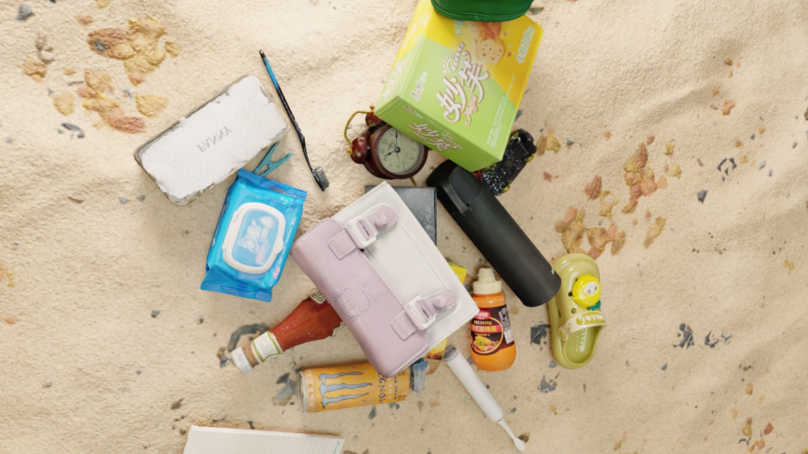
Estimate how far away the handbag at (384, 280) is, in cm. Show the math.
Edges: (337, 212), (435, 345)
True span across the view ≈ 20.1 cm
Span in pixels = √((435 - 337)² + (345 - 212)²) = 165 px
Focal length ≈ 580 px
Distance from the camera = focal length · true span / span in pixels = 580 · 20.1 / 165 = 70.7 cm
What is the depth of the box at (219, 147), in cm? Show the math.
Edges: (155, 183), (274, 102)
True span across the view ≈ 17.0 cm
Span in pixels = √((274 - 155)² + (183 - 102)²) = 144 px
Distance from the camera = focal length · true span / span in pixels = 580 · 17.0 / 144 = 68.5 cm
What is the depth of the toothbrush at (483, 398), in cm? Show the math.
Edges: (446, 348), (523, 450)
True span across the view ≈ 19.4 cm
Span in pixels = √((523 - 446)² + (450 - 348)²) = 128 px
Distance from the camera = focal length · true span / span in pixels = 580 · 19.4 / 128 = 87.9 cm
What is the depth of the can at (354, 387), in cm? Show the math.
Edges: (299, 391), (410, 378)
True span across the view ≈ 15.2 cm
Span in pixels = √((410 - 299)² + (391 - 378)²) = 112 px
Distance from the camera = focal length · true span / span in pixels = 580 · 15.2 / 112 = 78.7 cm
